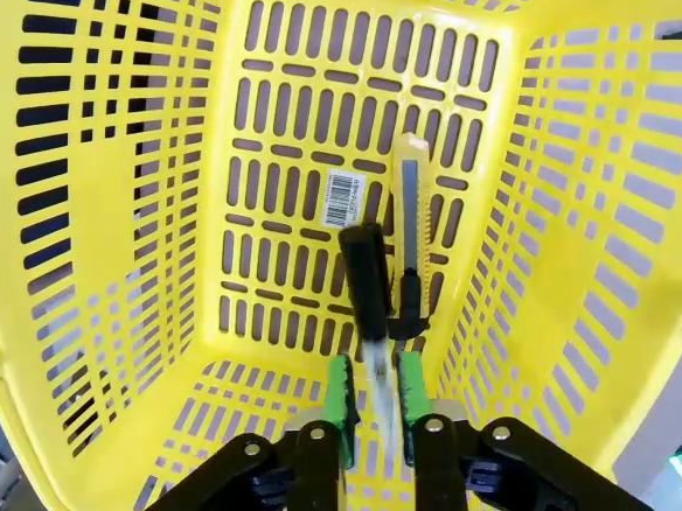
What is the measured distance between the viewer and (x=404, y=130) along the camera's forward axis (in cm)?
25.9

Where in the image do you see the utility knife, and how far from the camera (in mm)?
(409,222), 269 mm

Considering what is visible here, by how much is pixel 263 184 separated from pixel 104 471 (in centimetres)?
21.5

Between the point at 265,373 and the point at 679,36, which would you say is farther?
the point at 265,373

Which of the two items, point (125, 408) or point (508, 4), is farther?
point (125, 408)

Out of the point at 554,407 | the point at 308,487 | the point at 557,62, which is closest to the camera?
the point at 308,487

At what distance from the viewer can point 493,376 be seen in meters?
0.22

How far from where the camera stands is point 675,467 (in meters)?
0.48

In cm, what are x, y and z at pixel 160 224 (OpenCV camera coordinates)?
(-10.8, -1.8, 23.8)

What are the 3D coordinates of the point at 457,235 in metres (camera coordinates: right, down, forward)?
(0.079, -0.014, 0.279)

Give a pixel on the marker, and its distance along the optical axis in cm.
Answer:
(366, 277), 13.0 cm

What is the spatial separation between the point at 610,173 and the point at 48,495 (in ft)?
1.03

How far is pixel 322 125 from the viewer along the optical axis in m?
0.26

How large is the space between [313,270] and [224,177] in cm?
9.0

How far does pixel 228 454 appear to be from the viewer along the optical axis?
0.09 meters

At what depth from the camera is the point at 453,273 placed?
288 mm

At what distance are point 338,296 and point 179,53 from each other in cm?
19.5

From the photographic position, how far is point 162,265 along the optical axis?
251 millimetres

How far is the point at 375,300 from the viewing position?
13.2cm
